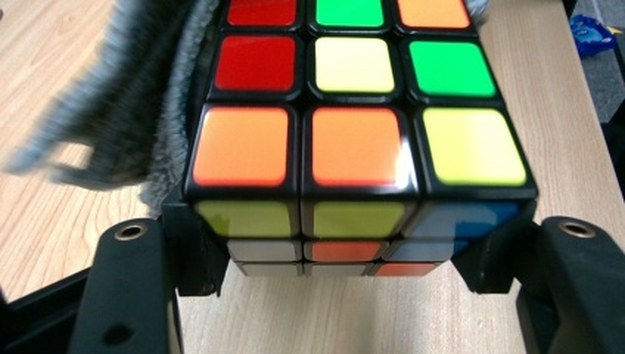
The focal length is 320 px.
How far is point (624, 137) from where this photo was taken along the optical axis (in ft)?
0.846

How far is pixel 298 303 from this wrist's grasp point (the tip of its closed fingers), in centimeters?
7.3

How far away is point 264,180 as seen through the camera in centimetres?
6.0

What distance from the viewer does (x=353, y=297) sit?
0.498ft

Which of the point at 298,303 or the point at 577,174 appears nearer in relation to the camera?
the point at 298,303

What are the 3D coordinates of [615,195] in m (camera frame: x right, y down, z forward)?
(0.158, 0.010, 0.166)

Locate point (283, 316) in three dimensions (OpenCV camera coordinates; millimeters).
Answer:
(-14, 65, 150)

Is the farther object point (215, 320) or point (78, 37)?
point (78, 37)

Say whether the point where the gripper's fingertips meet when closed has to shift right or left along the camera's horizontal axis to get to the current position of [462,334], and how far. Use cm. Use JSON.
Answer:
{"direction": "right", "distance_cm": 5.6}

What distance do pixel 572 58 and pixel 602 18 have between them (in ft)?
4.919

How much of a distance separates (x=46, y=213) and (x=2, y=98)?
12.7 cm

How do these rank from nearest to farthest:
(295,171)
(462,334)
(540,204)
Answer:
(295,171) < (462,334) < (540,204)

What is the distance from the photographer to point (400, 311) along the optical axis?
147 millimetres

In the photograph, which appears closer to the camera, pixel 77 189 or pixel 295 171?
pixel 295 171

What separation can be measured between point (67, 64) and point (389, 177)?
309 millimetres

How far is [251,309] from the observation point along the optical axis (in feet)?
0.503

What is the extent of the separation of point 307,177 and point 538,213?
15.9cm

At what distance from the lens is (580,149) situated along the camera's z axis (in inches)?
7.15

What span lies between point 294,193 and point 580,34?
5.000 feet

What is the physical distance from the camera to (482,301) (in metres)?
0.146

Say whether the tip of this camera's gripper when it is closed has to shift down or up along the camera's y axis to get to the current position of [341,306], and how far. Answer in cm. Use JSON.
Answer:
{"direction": "down", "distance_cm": 5.9}

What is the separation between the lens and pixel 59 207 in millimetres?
192

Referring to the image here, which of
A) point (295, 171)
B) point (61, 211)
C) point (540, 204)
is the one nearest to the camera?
point (295, 171)

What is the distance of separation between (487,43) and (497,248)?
0.712ft

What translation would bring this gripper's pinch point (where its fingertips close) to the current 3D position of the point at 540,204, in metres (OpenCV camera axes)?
(0.110, 0.012, 0.056)

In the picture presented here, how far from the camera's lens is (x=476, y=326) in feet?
0.463

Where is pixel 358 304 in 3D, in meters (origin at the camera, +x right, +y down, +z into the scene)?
(0.022, 0.060, 0.150)
